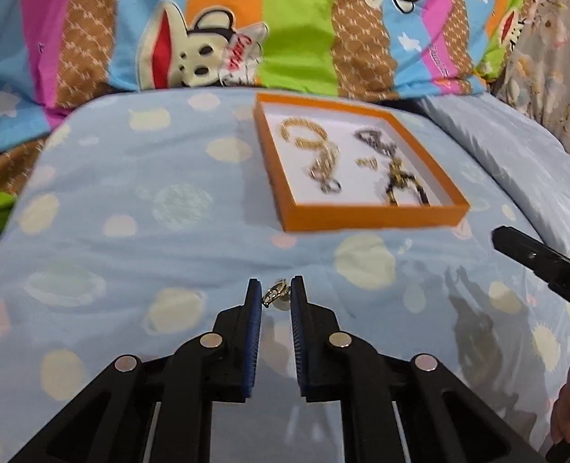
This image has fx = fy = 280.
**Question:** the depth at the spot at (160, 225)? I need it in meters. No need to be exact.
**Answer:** Around 0.20 meters

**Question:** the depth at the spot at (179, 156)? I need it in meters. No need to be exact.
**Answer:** Around 0.26 meters

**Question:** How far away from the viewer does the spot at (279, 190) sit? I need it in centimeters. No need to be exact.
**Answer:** Around 23 centimeters

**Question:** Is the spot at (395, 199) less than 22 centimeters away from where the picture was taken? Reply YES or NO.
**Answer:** NO

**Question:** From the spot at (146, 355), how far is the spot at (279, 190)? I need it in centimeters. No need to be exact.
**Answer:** Around 16 centimeters

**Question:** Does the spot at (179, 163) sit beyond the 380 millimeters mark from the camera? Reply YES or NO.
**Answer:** NO

